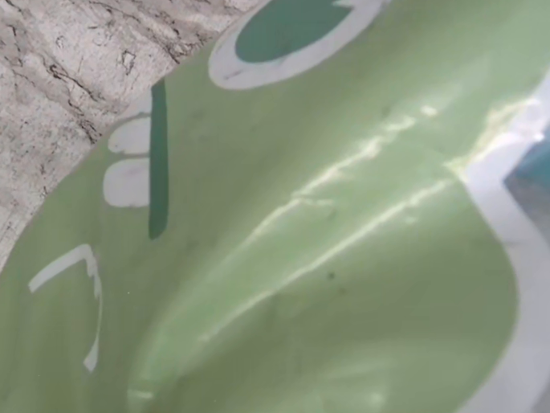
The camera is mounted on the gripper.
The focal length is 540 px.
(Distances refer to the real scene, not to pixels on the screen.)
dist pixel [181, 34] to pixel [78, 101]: 8.0 cm.
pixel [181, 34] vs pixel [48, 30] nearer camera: Pixel [48, 30].
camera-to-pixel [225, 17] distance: 32.6 cm.
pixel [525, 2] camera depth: 8.5 cm.
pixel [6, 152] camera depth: 22.0 cm.
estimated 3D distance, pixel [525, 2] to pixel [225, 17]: 26.2 cm.
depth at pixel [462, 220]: 8.4 cm.
